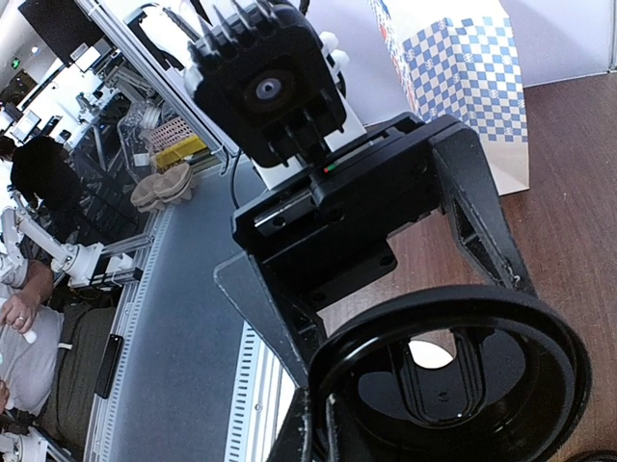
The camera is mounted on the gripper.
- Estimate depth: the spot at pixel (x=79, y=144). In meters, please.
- 2.655 metres
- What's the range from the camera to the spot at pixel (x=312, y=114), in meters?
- 0.101 metres
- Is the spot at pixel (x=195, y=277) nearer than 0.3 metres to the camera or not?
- Nope
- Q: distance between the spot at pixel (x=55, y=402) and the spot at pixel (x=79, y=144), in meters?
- 2.908 metres
